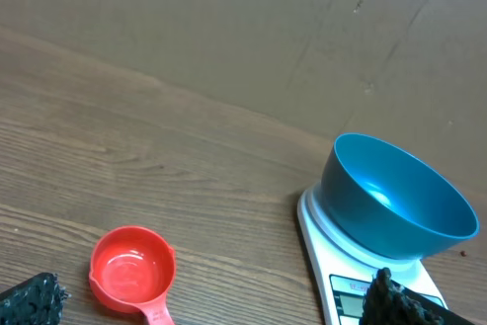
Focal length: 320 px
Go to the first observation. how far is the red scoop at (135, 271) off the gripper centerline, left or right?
65 millimetres to the left
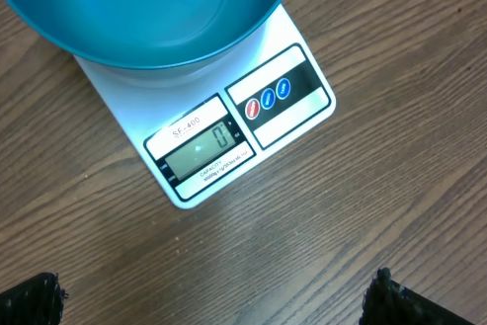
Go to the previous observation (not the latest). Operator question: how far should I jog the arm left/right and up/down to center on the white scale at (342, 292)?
120 millimetres to the right; 163 millimetres down
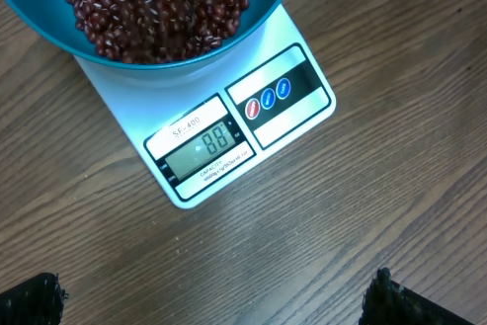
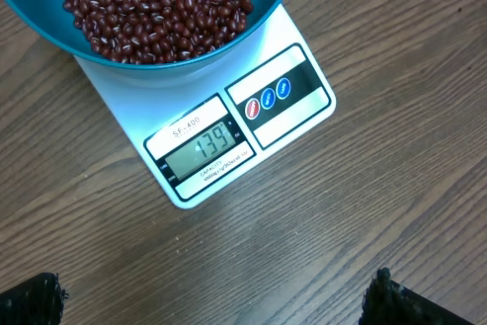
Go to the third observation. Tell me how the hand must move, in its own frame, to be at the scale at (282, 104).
50 millimetres to the right; 15 millimetres up; 178 millimetres forward
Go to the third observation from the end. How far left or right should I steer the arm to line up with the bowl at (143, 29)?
54 millimetres to the left
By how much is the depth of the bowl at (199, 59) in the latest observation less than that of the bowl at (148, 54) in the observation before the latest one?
46 millimetres
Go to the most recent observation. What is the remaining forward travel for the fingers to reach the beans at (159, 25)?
151 millimetres
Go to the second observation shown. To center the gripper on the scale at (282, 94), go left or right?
right
